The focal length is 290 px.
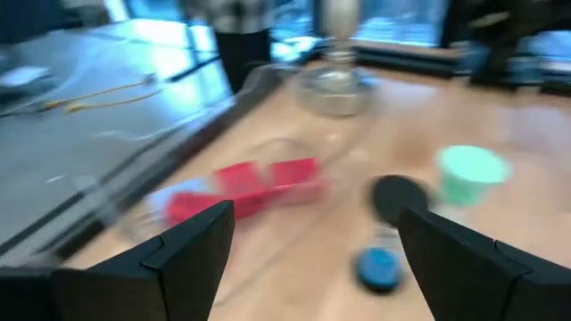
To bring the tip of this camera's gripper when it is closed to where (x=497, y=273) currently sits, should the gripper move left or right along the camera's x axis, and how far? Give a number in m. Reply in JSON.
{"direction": "right", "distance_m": 0.035}

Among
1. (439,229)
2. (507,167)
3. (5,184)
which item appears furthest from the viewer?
(5,184)

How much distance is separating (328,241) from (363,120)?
0.241 metres

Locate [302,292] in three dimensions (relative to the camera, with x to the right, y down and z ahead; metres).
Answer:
(0.012, 0.112, 0.250)

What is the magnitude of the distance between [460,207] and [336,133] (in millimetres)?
226

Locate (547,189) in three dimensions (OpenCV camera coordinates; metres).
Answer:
(0.301, 0.030, 0.331)

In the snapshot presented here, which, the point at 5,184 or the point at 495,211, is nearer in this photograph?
the point at 495,211

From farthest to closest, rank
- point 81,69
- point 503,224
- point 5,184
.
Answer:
point 81,69
point 5,184
point 503,224

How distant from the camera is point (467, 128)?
0.433 m

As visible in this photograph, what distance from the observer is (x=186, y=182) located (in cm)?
31.7

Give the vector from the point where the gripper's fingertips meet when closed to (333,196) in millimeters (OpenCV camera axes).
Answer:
(42, 20, 228)

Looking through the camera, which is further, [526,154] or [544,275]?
[526,154]

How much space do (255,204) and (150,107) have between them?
2.352 m

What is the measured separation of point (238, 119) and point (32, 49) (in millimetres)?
4400

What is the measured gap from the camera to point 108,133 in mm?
2045

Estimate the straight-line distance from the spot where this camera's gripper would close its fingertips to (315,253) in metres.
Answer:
0.184

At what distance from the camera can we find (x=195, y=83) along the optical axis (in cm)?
267.9

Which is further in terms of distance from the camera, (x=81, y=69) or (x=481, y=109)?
(x=81, y=69)

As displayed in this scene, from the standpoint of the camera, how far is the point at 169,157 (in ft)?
1.239

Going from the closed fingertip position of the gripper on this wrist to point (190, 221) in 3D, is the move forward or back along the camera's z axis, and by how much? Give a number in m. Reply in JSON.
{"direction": "back", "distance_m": 0.025}

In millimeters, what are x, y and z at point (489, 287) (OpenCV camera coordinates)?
(45, 28, 63)

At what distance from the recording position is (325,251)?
28.1cm

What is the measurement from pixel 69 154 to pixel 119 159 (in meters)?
0.368

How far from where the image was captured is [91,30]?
159.16 inches

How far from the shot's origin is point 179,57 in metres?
3.193

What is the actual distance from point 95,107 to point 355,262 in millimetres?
2713

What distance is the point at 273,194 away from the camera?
31.1 centimetres
